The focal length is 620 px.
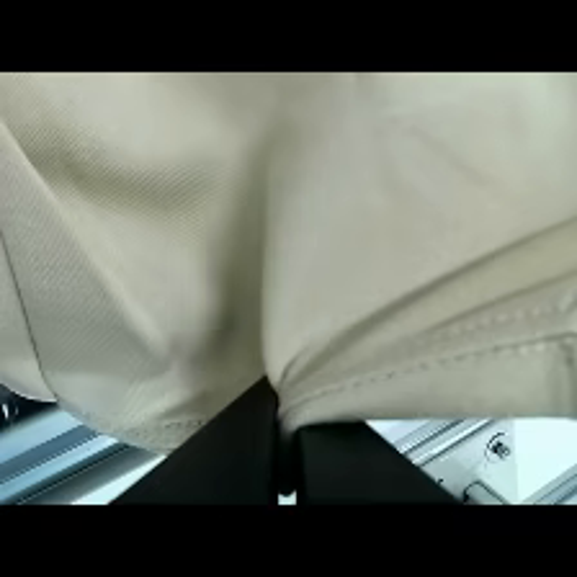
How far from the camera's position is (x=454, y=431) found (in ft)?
1.22

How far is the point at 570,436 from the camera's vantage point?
430mm

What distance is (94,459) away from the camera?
0.917 feet

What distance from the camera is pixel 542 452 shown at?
0.42 metres

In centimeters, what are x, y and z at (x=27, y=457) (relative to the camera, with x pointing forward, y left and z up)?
(26.5, 10.4, -6.8)

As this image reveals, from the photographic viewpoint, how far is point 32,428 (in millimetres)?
262

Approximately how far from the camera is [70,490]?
27.7 centimetres

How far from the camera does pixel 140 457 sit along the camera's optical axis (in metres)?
0.29

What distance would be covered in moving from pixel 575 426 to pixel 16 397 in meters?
0.36

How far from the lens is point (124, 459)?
0.28m

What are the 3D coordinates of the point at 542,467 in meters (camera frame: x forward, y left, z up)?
(0.426, -0.188, -0.117)

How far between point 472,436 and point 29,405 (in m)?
0.26

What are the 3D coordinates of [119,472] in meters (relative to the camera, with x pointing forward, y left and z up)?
(0.286, 0.069, -0.081)

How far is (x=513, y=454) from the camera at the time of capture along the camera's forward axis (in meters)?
0.40

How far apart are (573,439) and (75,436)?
339mm

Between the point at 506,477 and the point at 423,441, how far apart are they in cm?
8.5
